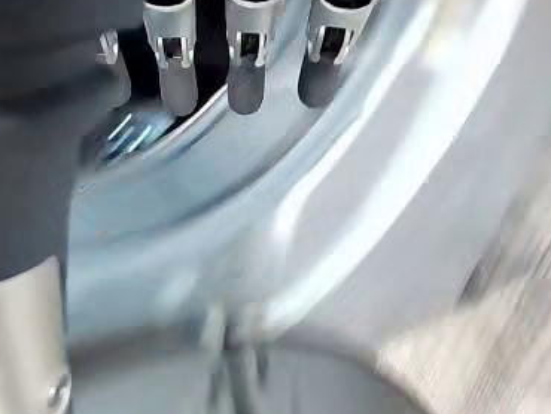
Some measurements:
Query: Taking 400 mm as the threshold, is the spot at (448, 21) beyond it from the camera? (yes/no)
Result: no
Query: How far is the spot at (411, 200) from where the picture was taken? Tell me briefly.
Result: Around 329 mm.
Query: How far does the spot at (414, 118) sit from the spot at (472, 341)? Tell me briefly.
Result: About 311 mm.
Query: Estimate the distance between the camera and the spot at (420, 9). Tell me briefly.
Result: Roughly 279 mm.
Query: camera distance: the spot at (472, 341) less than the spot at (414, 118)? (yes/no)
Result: no
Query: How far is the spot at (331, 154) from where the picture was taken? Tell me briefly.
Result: 273 mm or so.
